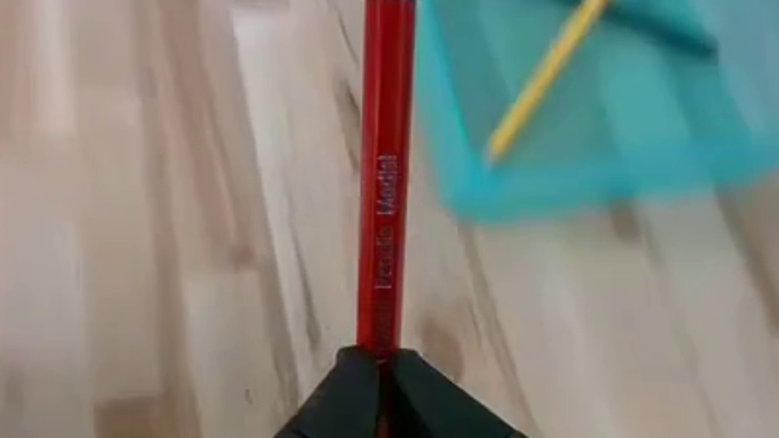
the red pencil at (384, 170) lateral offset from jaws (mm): 2 left
